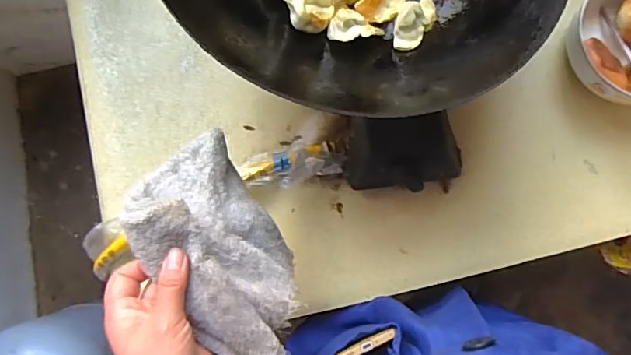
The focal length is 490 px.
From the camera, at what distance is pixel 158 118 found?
68.0 cm

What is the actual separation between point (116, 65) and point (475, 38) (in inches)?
19.05

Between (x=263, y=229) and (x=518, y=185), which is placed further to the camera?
(x=518, y=185)

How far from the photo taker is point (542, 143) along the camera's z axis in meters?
0.656

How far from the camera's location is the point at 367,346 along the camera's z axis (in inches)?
19.23

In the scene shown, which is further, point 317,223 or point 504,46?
point 317,223

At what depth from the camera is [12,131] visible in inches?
51.75

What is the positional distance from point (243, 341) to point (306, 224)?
25.7 centimetres

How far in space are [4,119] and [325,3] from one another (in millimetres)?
1092

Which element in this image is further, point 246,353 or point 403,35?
point 403,35

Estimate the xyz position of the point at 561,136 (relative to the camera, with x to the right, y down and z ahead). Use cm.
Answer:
(33.5, -5.7, 65.4)

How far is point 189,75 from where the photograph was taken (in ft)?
2.254

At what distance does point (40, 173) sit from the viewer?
1.389 meters

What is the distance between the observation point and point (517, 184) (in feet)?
2.145

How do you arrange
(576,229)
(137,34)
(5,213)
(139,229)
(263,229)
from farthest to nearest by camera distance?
(5,213)
(137,34)
(576,229)
(263,229)
(139,229)

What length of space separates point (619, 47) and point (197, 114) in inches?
22.93

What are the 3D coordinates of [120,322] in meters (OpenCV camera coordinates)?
(-0.149, 0.108, 0.394)

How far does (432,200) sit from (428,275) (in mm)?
97

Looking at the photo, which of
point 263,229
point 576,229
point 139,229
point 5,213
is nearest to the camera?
point 139,229

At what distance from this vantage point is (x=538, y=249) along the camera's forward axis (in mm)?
638

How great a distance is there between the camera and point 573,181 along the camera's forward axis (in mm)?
646

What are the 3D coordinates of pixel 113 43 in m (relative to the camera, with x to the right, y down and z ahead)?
(-0.288, -0.193, 0.694)

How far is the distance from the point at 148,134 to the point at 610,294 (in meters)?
1.193
